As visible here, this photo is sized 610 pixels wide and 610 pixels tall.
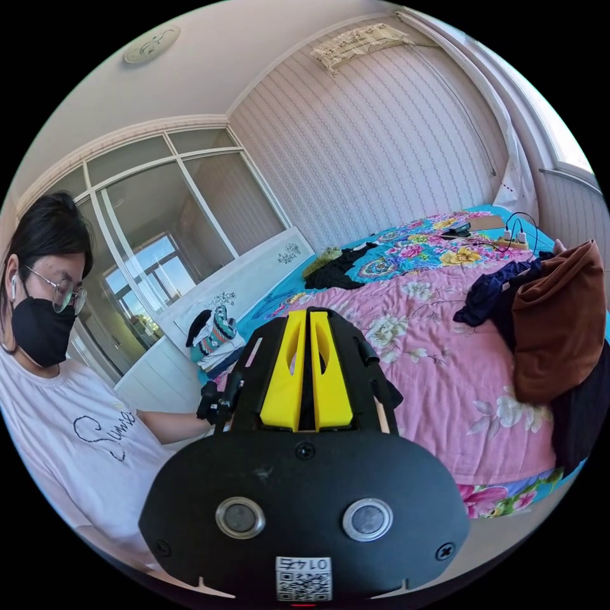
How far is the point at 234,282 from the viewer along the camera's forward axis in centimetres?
191.2

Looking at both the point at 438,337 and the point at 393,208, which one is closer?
the point at 438,337

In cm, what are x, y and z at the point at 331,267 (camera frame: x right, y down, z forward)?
(25.7, -43.9, 171.7)

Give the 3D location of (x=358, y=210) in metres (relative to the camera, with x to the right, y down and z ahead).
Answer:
(0.701, -1.342, 2.099)

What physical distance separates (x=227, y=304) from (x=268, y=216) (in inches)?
63.74

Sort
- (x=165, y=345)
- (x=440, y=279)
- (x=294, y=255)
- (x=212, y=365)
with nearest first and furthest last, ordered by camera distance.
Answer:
(x=440, y=279) < (x=212, y=365) < (x=165, y=345) < (x=294, y=255)

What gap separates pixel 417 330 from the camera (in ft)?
2.087

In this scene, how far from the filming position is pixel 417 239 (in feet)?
4.320

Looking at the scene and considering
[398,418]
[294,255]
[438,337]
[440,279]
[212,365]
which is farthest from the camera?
[294,255]

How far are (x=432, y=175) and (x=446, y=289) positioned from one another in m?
1.723

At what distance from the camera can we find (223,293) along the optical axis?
1816 mm

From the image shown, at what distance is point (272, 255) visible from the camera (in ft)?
7.556

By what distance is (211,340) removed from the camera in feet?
3.745

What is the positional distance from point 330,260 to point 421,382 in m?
1.595

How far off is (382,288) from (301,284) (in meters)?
1.048

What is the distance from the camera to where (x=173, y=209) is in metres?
1.589

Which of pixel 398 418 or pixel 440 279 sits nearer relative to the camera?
pixel 398 418

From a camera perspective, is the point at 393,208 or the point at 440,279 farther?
the point at 393,208

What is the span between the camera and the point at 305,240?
2.781 meters

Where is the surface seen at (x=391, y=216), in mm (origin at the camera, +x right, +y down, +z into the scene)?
(1088, -1208, 1929)

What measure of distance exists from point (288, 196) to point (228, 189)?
3.005 ft

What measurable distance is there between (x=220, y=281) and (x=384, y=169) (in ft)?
7.507

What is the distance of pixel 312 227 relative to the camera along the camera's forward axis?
8.563 ft
